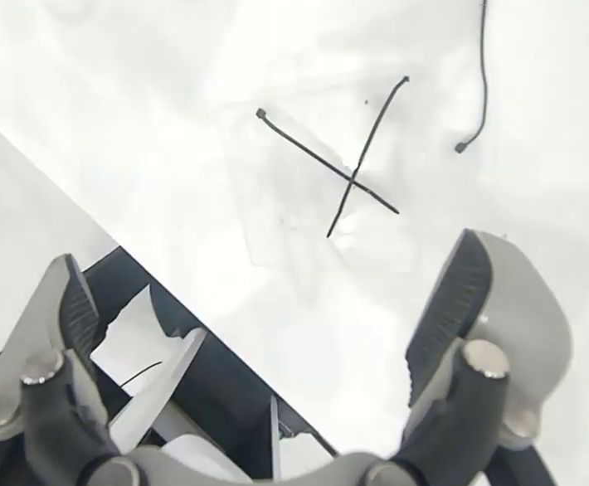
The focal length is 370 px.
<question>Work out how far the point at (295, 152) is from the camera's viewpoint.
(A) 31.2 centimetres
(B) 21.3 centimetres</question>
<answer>(B)</answer>
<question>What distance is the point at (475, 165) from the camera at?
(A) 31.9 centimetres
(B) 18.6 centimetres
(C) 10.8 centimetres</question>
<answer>(B)</answer>
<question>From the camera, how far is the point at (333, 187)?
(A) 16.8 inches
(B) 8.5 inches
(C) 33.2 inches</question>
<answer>(B)</answer>
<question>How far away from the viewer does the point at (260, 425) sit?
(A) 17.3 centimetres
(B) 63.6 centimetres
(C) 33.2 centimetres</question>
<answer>(B)</answer>
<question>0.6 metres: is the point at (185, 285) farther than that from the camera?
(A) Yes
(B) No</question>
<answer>(B)</answer>
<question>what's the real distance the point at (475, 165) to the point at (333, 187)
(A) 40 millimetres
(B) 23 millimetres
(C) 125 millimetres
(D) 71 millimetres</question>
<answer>(D)</answer>
